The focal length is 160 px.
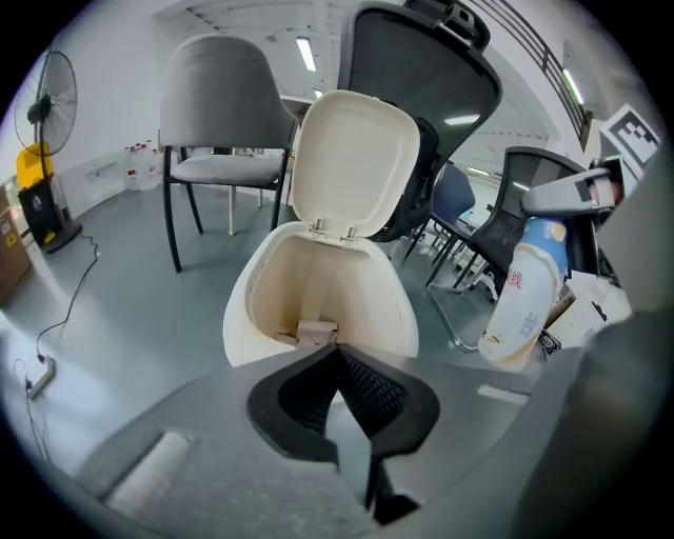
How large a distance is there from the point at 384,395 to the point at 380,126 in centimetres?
31.3

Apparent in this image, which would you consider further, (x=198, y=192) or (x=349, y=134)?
(x=198, y=192)

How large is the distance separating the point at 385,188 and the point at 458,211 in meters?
1.27

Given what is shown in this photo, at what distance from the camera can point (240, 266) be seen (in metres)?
0.70

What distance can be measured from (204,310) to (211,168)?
505 millimetres

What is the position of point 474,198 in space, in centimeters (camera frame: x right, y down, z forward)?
(118.0, -58.8, 104.7)

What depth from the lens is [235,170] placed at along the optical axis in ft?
1.42

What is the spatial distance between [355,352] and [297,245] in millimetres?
249

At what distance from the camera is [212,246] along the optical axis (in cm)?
73.9

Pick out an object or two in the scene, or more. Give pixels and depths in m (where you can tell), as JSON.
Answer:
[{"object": "open bin", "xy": [315, 299], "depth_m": 0.422}, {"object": "bottle", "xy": [521, 299]}]

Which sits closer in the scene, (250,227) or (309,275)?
(309,275)

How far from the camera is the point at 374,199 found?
27.6 centimetres

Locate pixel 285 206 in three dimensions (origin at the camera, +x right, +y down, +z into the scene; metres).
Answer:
(-0.477, -0.574, 1.426)

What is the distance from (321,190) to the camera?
267 mm

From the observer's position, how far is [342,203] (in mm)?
284

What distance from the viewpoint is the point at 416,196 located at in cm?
49.7

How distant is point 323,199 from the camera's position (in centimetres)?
27.8

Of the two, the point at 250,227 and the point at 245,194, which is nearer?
the point at 250,227
